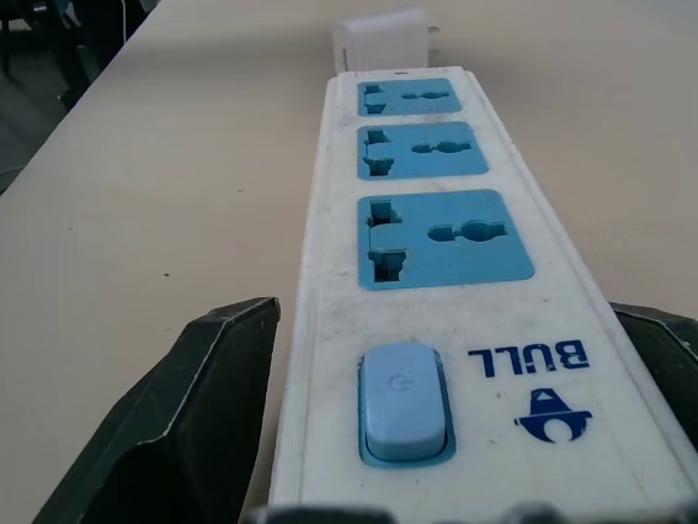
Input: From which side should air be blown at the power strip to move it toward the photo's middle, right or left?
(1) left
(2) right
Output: 2
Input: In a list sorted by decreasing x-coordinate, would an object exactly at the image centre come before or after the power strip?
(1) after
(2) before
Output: 1
